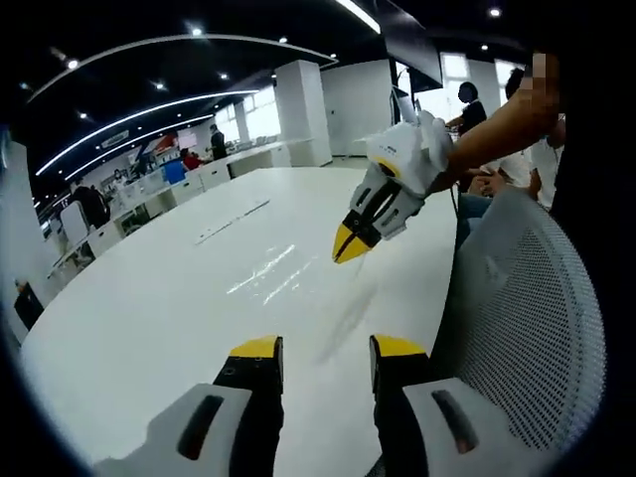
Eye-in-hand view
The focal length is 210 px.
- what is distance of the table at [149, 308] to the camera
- 310mm
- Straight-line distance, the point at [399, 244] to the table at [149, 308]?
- 532mm
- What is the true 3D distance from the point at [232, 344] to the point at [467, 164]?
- 397mm
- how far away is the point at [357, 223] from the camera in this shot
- 264mm
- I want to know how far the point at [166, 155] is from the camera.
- 4192mm
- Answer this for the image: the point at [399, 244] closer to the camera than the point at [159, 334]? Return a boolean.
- false
